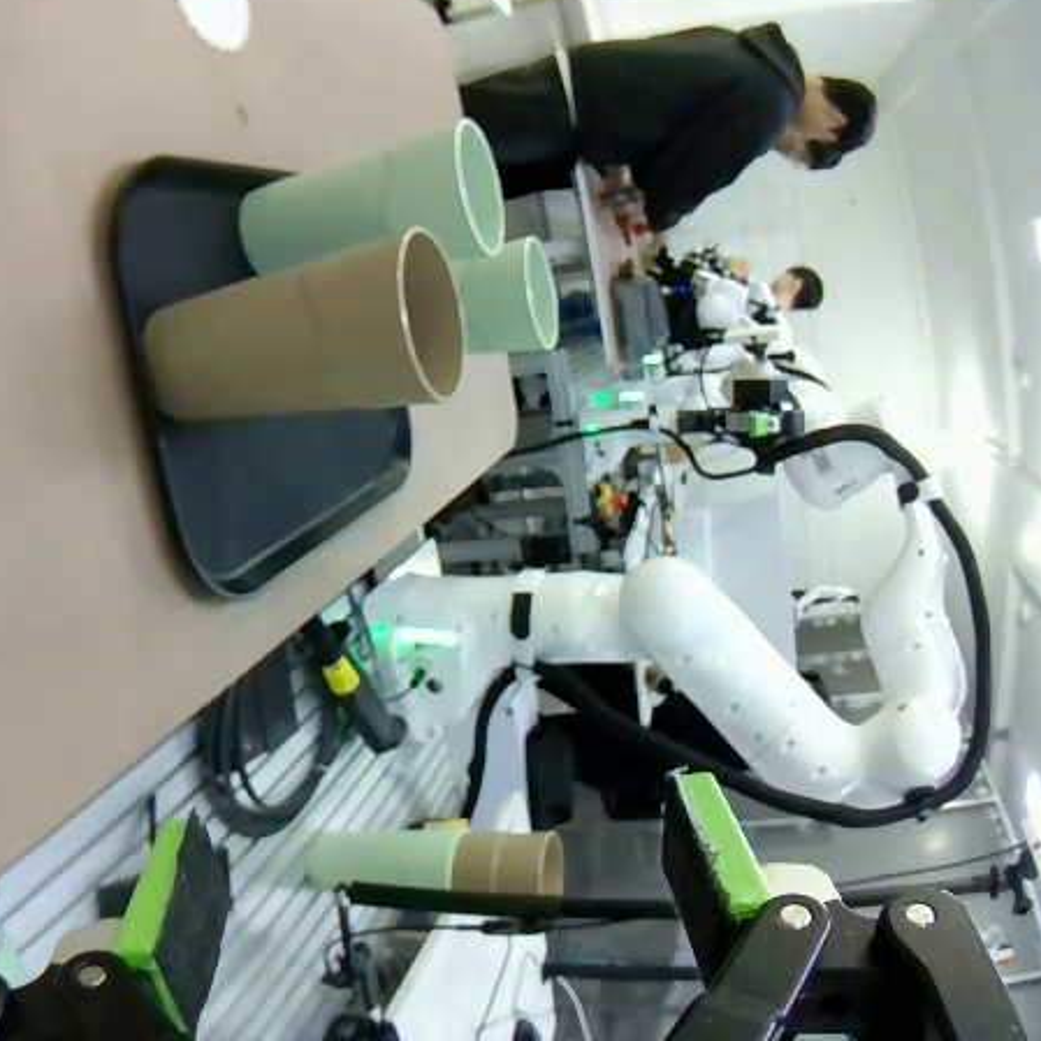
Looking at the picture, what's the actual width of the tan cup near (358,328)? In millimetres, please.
69mm
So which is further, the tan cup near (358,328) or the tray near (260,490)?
the tray
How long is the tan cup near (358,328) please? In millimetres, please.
166mm
